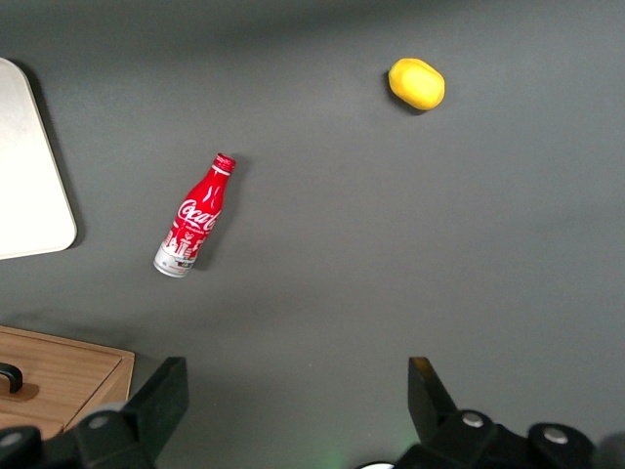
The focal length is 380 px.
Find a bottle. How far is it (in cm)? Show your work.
Position in the image: (200, 209)
Edge pixels: (167, 274), (226, 156)
Size in pixels = √((226 − 167)² + (274 − 156)²) = 132 px
Actual size ≈ 19.4 cm
Distance from the camera = focal length × actual size / size in pixels = 380 × 19.4 / 132 = 55.8 cm
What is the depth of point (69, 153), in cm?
53.0
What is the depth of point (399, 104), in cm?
53.8
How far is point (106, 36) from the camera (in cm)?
49.4
